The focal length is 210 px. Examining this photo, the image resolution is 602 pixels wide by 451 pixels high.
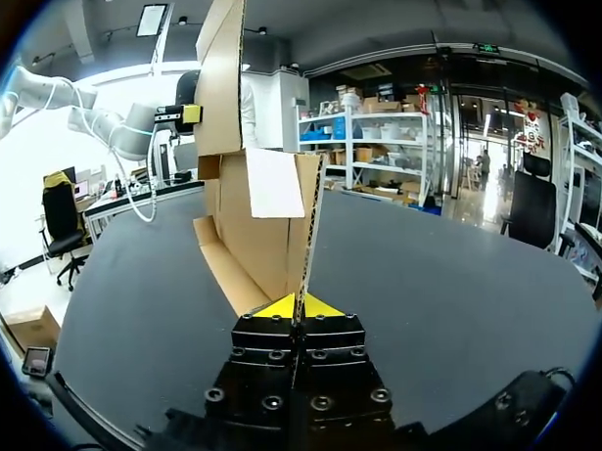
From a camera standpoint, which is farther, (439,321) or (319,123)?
(319,123)

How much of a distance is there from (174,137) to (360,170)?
260.0 cm

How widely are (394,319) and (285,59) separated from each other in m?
4.277

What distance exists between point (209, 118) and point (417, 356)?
0.274 metres

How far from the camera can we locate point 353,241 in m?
0.311

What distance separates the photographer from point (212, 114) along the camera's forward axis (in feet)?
0.518

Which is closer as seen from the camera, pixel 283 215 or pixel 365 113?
pixel 283 215

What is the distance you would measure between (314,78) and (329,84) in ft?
1.111

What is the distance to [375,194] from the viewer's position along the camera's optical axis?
2648 millimetres

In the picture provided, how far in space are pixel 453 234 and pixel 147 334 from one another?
472 mm

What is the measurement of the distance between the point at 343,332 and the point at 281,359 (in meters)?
0.027

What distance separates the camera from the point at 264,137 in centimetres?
362.0

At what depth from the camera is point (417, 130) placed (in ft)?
6.991

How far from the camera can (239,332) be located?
2.88 inches

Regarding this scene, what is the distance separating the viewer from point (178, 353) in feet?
0.385

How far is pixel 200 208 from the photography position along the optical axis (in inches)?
20.50

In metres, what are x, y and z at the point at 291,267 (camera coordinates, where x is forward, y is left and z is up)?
(0.136, 0.007, -0.028)

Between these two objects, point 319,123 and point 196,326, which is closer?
point 196,326

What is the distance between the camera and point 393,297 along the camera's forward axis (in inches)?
7.10

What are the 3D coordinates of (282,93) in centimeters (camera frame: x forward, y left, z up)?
(330.0, 34.9, 248.1)

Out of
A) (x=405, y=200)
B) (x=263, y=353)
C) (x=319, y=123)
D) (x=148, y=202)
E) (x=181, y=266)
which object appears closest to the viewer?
(x=263, y=353)

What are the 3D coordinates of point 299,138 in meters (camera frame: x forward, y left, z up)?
(3.708, 0.038, 1.666)

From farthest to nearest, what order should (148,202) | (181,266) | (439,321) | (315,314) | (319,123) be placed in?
1. (319,123)
2. (148,202)
3. (181,266)
4. (439,321)
5. (315,314)
